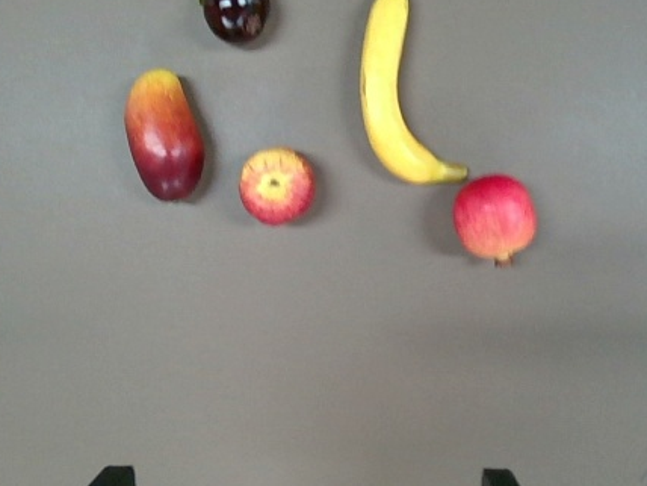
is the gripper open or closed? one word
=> open
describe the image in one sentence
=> Several fruits, including a banana and some red ones, are spread out on a plain grey-brown surface, with dark gripper tips at the bottom edge.
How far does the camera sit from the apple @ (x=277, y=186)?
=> 535 mm.
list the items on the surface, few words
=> mango-like fruit, apple, banana, pomegranate-like fruit, dark purple item
